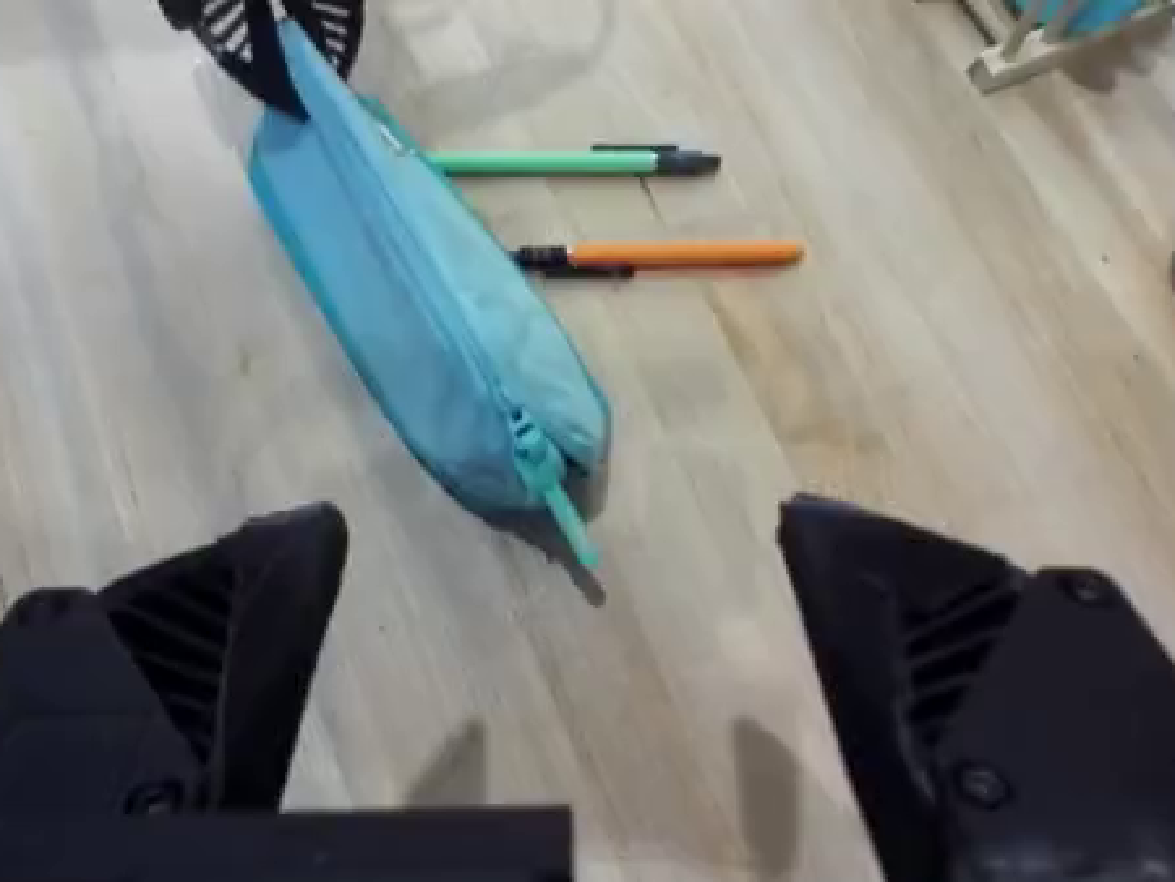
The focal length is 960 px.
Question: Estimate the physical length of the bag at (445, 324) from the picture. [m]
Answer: Roughly 0.216 meters.

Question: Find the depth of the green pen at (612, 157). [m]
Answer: Roughly 0.471 meters.

